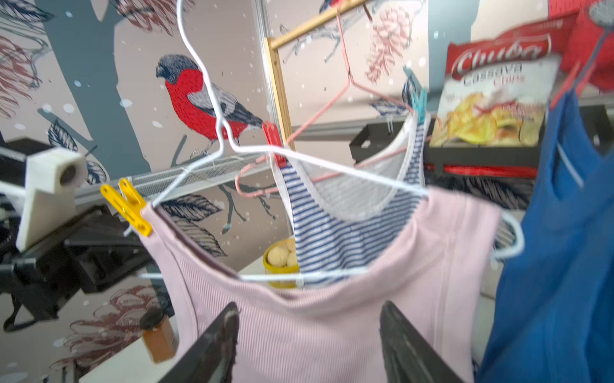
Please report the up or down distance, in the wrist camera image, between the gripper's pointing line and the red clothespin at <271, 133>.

Up by 2.5 cm.

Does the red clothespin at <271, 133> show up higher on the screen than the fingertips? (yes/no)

Yes.

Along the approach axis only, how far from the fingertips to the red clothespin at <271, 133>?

About 20.9 cm.

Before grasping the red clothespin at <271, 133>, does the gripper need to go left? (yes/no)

Yes.

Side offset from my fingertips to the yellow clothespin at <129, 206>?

Left by 16.9 cm.

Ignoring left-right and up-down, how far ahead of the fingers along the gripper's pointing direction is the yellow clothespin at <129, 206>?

About 10.9 cm.

